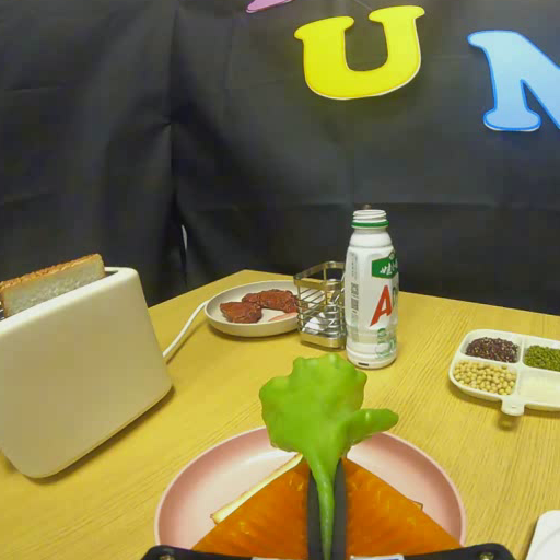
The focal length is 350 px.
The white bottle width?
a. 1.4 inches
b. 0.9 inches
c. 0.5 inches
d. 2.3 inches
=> d
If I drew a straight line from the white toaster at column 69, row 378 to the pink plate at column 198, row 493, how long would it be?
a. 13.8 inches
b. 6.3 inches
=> b
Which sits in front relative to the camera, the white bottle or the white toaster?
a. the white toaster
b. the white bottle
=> a
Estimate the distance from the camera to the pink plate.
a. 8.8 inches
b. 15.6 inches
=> a
